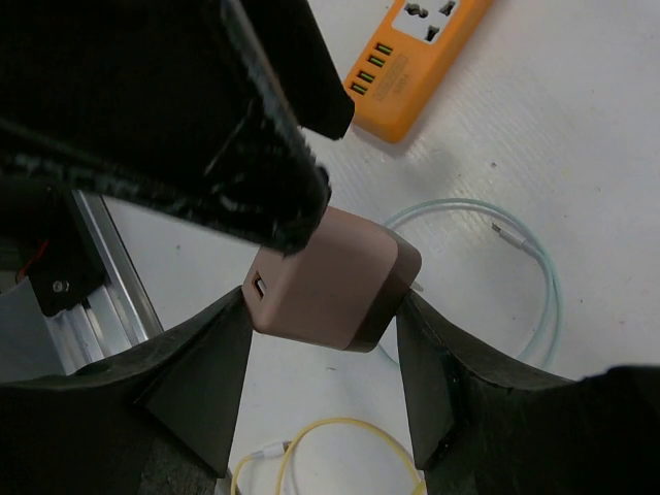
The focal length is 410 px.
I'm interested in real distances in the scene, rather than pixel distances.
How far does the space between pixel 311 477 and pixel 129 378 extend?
0.260m

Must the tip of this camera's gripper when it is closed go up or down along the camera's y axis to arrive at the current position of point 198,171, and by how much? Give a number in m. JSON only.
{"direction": "up", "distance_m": 0.029}

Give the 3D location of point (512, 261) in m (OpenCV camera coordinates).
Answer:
(0.113, 0.010, 0.262)

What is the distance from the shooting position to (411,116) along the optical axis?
27.6 cm

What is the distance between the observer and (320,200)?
0.062 m

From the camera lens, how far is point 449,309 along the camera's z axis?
0.885 ft

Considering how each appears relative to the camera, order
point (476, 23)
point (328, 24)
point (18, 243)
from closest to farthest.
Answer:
point (476, 23)
point (328, 24)
point (18, 243)

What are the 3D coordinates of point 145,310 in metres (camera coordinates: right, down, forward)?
(-0.162, 0.055, 0.341)

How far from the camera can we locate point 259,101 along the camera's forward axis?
0.053 m

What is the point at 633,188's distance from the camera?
246mm

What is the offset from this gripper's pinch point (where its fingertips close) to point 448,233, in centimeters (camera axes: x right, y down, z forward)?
(8.0, -2.7, 12.6)

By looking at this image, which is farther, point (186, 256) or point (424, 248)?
point (186, 256)

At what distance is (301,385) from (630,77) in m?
0.299

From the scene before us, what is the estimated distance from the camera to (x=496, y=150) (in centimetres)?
27.2

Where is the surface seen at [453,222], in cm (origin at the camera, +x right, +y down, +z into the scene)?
(7.8, -1.6, 27.5)

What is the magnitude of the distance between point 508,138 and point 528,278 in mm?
94

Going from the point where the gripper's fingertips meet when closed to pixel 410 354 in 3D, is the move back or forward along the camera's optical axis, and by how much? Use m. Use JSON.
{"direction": "back", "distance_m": 0.035}

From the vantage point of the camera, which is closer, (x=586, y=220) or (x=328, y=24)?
(x=586, y=220)

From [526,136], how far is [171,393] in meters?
0.266

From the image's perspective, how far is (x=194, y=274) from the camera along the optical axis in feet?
1.084

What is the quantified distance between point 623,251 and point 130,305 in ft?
1.204

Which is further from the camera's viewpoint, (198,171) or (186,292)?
(186,292)

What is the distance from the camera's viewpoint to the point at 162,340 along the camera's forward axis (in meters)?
0.094

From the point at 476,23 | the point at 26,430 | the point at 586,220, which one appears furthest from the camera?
the point at 476,23

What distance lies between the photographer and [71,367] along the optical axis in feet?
1.156

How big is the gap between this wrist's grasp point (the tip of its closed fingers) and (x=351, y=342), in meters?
0.024

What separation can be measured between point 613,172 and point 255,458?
0.313 meters
